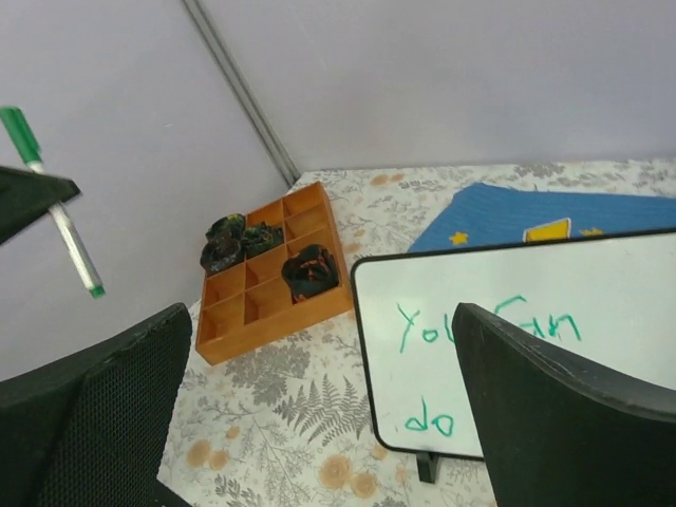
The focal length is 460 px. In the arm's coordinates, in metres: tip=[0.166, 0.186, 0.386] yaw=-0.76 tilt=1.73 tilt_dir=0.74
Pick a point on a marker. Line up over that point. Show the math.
Marker: pixel (10, 113)
Going straight down, the gripper lands: below the picture
Offset right in the picture ≈ -0.195 m
Offset up in the picture ≈ 0.187 m
Picture right, in the arm's axes = (cos(yaw), sin(yaw)) = (cos(-0.76), sin(-0.76)) = (0.725, -0.689)
Picture up, in the arm's axes = (-sin(yaw), cos(yaw)) = (0.689, 0.725)
Move = offset right × picture right + offset up × picture up = -0.195 × (0.725, -0.689) + 0.187 × (0.689, 0.725) = (-0.013, 0.270) m
Target = tip + move = (0.166, 0.186) + (-0.013, 0.270) = (0.153, 0.456) m
Distance to move = √((-0.013)² + 0.270²) = 0.270 m
Lined up already (within 0.02 m)? 0.270 ≥ 0.02, so no
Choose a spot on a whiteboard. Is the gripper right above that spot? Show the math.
Whiteboard: pixel (609, 295)
Going straight down, the gripper lands: below the picture
Offset right in the picture ≈ 0.148 m
Offset up in the picture ≈ 0.160 m
Picture right, in the arm's axes = (cos(yaw), sin(yaw)) = (cos(-0.76), sin(-0.76)) = (0.725, -0.689)
Picture up, in the arm's axes = (-sin(yaw), cos(yaw)) = (0.689, 0.725)
Move = offset right × picture right + offset up × picture up = 0.148 × (0.725, -0.689) + 0.160 × (0.689, 0.725) = (0.218, 0.014) m
Target = tip + move = (0.166, 0.186) + (0.218, 0.014) = (0.384, 0.200) m
Distance to move = √(0.218² + 0.014²) = 0.218 m
Lined up (within 0.02 m)? 0.218 ≥ 0.02, so no
